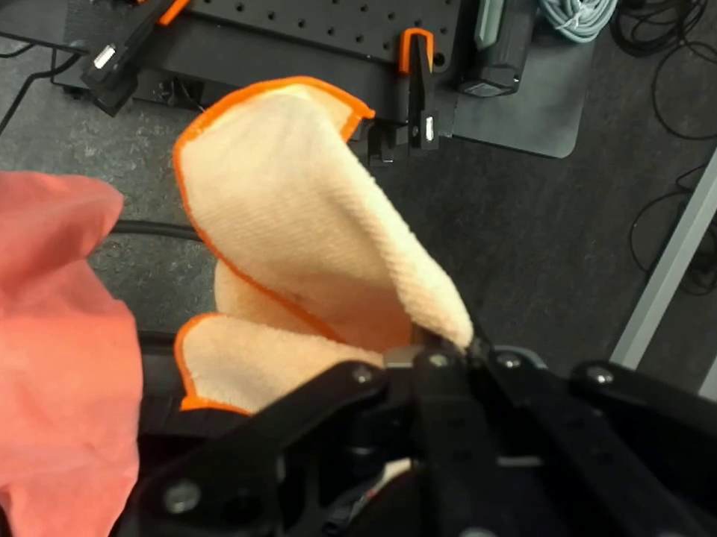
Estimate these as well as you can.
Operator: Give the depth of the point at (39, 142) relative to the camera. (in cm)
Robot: About 106.4 centimeters
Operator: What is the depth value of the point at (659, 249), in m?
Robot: About 1.555 meters
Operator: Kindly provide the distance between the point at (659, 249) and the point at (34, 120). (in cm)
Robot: About 157.1 centimeters
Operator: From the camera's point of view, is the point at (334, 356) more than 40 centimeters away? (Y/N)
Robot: N
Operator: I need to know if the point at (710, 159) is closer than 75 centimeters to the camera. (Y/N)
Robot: N
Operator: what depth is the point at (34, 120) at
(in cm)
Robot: About 105.7 centimeters
